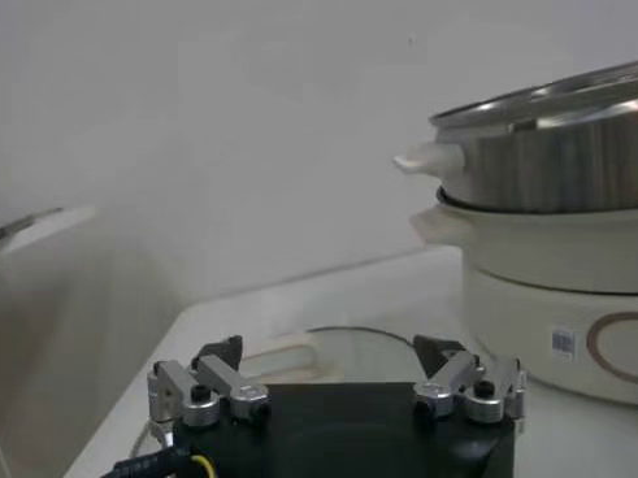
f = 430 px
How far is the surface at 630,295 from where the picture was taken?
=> roughly 0.270 metres
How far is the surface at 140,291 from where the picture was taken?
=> roughly 0.757 metres
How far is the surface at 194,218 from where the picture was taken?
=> roughly 0.721 metres
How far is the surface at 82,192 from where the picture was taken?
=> roughly 0.714 metres
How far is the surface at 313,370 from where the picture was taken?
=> roughly 0.382 metres
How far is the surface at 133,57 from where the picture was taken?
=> roughly 0.660 metres
